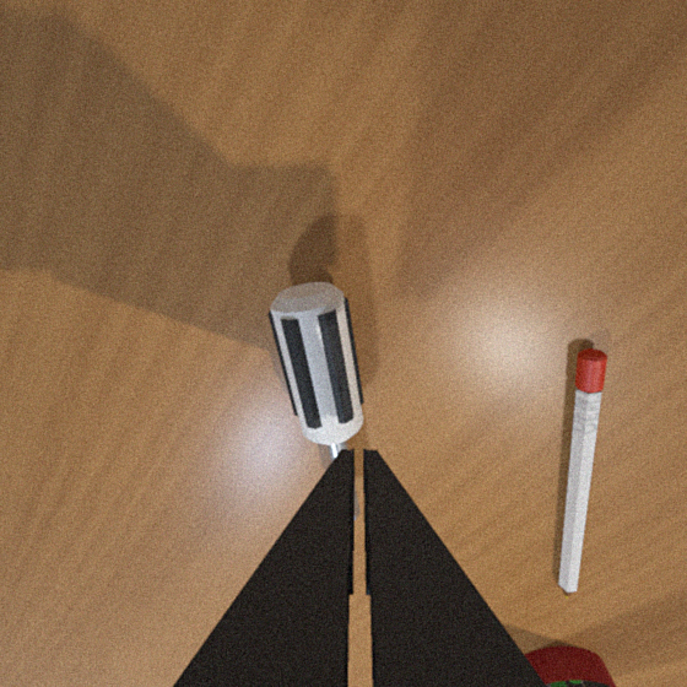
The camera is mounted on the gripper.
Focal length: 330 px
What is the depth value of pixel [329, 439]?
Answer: around 4.3 in
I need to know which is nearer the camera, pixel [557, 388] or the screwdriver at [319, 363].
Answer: the screwdriver at [319, 363]
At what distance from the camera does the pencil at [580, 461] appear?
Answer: around 5.0 in
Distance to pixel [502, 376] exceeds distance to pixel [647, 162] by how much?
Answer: around 1.2 in
